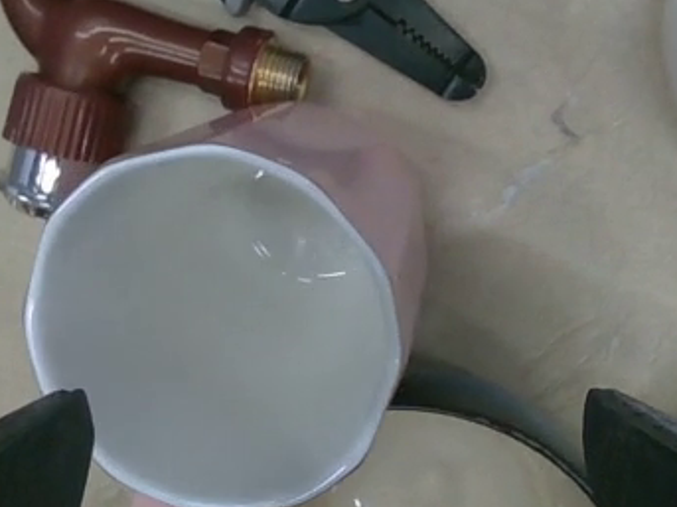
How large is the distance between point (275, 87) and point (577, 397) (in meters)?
0.14

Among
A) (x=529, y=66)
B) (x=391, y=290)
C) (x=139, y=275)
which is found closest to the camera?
(x=391, y=290)

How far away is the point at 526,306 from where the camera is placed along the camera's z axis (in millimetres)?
284

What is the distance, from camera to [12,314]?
1.063ft

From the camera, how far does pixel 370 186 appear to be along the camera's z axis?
0.21 metres

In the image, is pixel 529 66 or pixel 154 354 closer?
pixel 154 354

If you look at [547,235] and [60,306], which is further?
[547,235]

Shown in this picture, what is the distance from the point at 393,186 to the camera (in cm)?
24.3

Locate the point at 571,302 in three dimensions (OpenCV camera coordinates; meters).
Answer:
(0.076, 0.016, 0.281)

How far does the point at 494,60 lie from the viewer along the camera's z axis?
26.2cm

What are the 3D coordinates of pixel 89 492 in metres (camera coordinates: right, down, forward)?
(-0.097, 0.093, 0.343)

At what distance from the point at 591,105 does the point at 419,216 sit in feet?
0.21

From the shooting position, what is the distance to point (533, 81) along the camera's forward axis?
0.26 metres

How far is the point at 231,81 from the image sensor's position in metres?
0.26

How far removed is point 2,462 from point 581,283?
208mm

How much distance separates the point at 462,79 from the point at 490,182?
3.6 cm

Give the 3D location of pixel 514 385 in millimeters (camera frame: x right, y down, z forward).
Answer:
(59, 44, 293)

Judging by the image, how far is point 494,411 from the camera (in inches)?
11.72

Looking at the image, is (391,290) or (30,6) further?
(30,6)

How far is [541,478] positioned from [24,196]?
196 millimetres

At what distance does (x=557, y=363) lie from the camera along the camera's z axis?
288 mm

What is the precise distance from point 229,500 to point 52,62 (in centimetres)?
14.8

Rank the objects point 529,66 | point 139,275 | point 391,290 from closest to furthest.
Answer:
point 391,290
point 139,275
point 529,66
